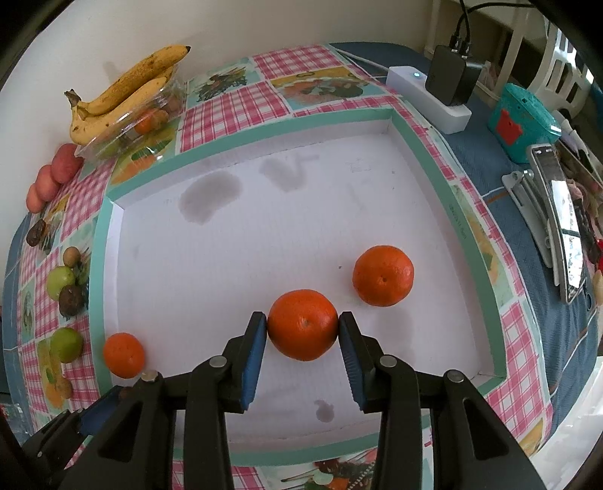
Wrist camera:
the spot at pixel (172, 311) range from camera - 153 millimeters.
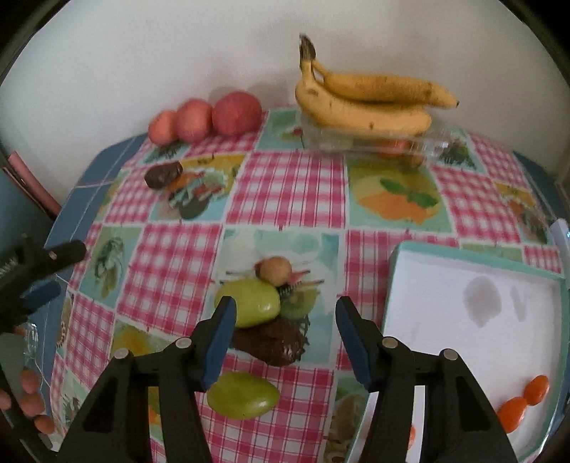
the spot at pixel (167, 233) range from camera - 236 millimeters.
